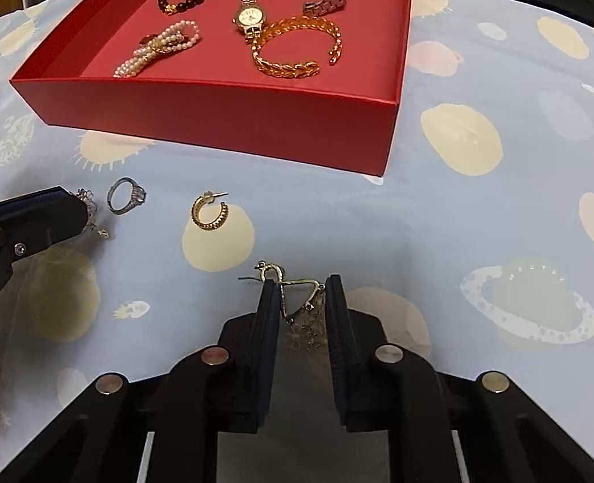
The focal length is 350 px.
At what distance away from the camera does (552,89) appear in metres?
0.170

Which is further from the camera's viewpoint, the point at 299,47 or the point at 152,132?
the point at 299,47

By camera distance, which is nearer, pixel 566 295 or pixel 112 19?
pixel 566 295

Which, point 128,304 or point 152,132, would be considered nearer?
point 128,304

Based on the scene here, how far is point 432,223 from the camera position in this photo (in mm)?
148

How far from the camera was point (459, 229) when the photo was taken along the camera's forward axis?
145mm

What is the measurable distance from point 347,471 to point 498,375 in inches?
3.02

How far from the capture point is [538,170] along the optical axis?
0.494 feet

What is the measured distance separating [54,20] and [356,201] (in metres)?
0.408

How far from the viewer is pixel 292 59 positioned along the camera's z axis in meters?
0.194

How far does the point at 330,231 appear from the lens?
0.496 feet

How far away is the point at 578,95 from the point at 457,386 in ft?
0.725

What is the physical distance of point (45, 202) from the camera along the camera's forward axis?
0.388ft

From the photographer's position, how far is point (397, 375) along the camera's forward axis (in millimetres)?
75

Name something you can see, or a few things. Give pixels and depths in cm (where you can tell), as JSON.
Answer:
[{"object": "gold earring", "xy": [295, 289], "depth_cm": 14.3}, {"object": "ring", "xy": [125, 195]}, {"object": "red tray", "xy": [209, 112], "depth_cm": 14.5}, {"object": "cloth", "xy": [500, 198], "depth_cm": 14.8}]

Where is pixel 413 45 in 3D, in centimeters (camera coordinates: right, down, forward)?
(7.6, -12.4, 19.1)

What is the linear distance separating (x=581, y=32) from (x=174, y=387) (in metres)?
0.369

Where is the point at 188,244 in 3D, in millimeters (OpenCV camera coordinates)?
(-50, 2, 156)
